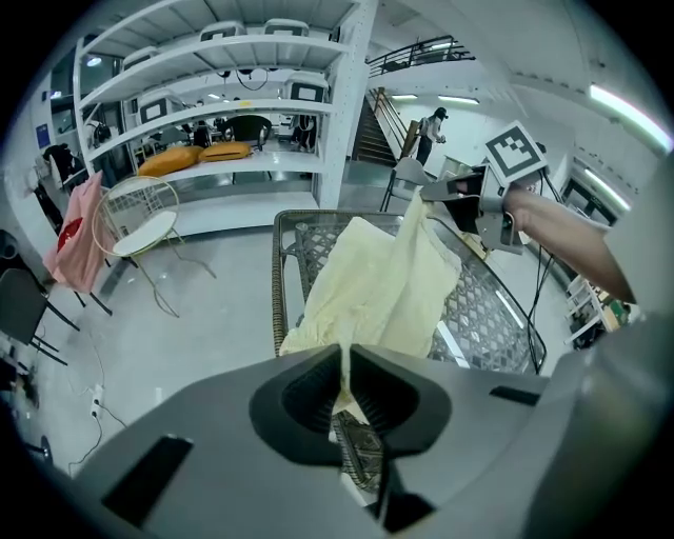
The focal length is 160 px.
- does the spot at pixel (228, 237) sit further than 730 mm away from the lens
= yes
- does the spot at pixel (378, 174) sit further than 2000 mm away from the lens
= yes
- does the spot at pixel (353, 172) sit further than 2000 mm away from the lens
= yes
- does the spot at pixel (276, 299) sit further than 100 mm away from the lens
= yes
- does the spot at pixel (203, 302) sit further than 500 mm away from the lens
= yes
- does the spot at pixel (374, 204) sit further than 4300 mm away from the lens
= no
